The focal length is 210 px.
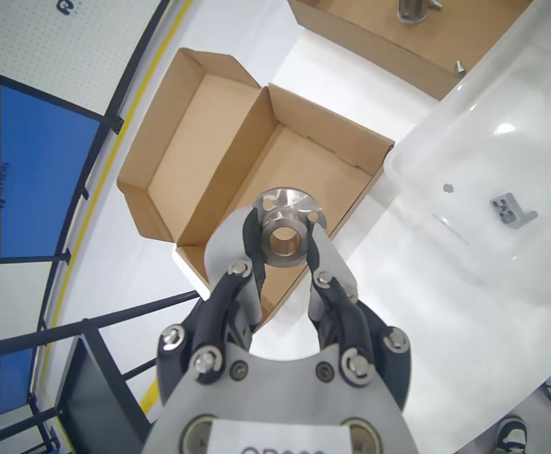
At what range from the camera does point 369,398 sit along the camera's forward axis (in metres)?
0.054

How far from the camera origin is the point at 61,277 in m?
1.766

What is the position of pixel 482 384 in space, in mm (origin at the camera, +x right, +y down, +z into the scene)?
(269, 201, 231)

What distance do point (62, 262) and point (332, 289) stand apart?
8.280 ft

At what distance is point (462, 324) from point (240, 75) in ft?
1.573

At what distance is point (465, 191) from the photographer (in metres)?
0.249

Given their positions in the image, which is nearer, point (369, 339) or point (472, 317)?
point (369, 339)

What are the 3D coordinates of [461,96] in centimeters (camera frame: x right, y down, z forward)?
(18.5, -13.1, 18.5)

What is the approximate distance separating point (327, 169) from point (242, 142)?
0.483 feet

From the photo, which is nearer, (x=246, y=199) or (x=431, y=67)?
(x=431, y=67)

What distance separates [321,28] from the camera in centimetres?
31.3

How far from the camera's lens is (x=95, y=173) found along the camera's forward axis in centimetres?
153.4

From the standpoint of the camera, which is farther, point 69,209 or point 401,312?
point 69,209

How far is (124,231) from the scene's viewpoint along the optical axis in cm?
136.2

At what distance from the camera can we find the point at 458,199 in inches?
9.94

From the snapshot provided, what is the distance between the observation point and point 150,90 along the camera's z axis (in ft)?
4.416

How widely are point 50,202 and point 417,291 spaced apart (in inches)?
85.67

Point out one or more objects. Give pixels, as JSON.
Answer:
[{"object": "metal flanged bushing", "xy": [282, 239]}]
